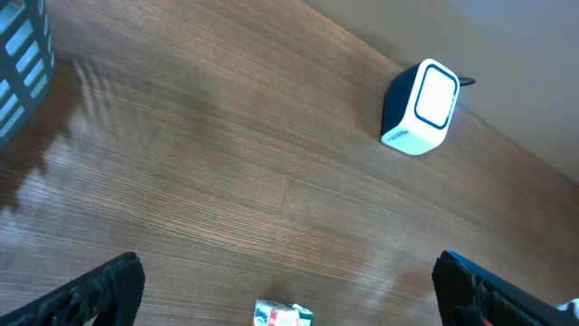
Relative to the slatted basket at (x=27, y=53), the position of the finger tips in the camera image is lower.
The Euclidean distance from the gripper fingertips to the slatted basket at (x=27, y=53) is 22 cm.
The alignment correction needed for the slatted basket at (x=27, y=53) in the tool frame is 17 cm to the left and 5 cm up.
